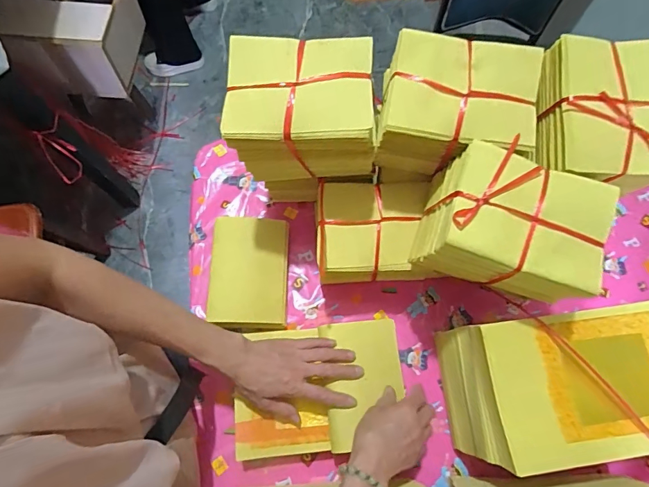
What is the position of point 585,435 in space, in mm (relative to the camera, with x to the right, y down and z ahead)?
(285, 209, 435)

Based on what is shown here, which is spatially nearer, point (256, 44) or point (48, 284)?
point (48, 284)

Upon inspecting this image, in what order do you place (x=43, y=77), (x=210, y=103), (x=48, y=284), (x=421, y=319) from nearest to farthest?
(x=48, y=284) < (x=421, y=319) < (x=43, y=77) < (x=210, y=103)

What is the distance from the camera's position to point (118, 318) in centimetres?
40.1

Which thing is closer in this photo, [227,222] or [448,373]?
[448,373]

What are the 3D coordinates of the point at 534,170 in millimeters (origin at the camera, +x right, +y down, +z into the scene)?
(216, -75, 409)

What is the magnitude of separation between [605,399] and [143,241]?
4.529 feet

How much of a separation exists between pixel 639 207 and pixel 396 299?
44.6 centimetres

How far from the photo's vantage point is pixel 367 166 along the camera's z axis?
512 millimetres

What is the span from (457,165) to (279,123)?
0.201m

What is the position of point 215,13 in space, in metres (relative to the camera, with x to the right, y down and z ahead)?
(-0.446, -0.939, 1.629)

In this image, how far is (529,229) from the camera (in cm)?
40.1

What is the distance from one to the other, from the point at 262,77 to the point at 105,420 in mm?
356

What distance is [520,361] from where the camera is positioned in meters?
0.459

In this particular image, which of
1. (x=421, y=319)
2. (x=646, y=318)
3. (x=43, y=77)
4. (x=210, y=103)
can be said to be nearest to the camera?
(x=646, y=318)

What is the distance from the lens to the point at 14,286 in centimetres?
32.8

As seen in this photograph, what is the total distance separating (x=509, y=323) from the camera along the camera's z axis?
1.529 ft

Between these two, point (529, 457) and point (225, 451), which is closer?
point (529, 457)

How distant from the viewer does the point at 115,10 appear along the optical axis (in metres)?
1.168

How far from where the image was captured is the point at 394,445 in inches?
17.23

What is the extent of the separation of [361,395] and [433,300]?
0.201m

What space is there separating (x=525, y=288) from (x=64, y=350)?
45.2cm

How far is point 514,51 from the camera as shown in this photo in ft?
1.414
